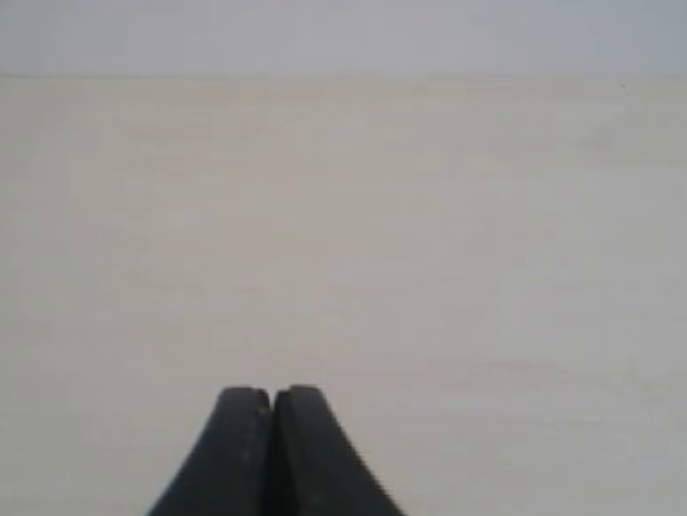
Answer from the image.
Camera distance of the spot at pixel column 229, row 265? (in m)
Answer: about 0.466 meters
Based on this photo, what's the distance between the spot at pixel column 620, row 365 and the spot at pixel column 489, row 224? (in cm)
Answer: about 12.3 centimeters
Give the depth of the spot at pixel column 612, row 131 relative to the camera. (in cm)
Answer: about 63.1 centimeters
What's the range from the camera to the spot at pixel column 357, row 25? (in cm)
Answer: about 65.4 centimeters
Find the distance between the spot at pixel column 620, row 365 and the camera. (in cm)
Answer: about 43.0 centimeters
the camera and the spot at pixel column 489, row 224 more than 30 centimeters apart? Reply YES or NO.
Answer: YES
